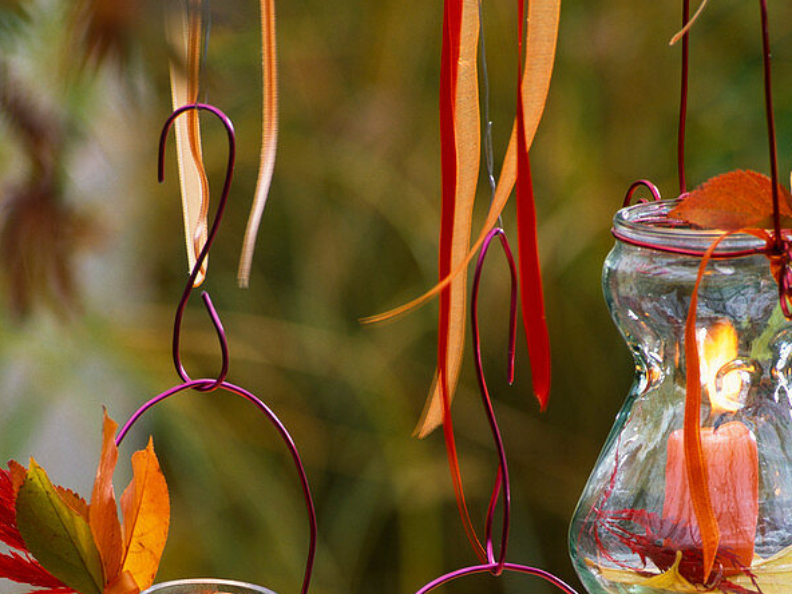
Looking at this photo, what's the depth of the lit candle seen at 720,456? I need it in inches. Leave out the unit.

36.2

Estimate how far from the lens the clear glass jar seen at 736,440 is. I need it in inches. Leave out the unit.

36.4

What's the depth of the purple wire hanger seen at 490,565 in this frame? I need it in inches. Leave out the unit.

34.8

Measure how far the wire handle loop seen at 488,404 and the purple wire hanger seen at 490,565 are from each other. I need it in inches. Leave out the unit.

2.1

How far back from the spot at pixel 666,337 is the spot at pixel 117,30 along the optical axis? I need it in inches. Leave out the unit.

9.1

What depth would a depth sensor at the camera report for the wire handle loop seen at 488,404? I need it in inches. Leave out the unit.

35.5

